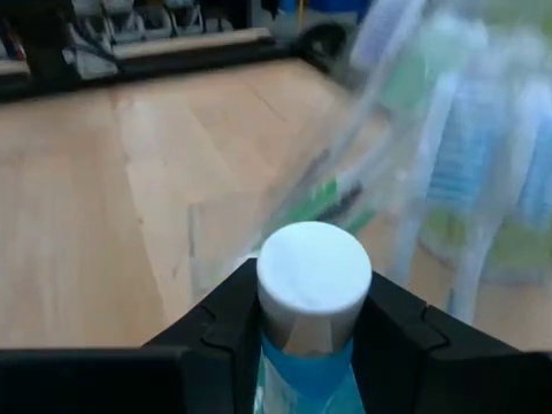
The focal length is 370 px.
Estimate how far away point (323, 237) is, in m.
0.083
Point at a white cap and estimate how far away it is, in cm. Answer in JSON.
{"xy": [313, 265], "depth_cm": 7.8}
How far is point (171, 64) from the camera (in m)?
0.540
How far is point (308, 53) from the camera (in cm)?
57.9
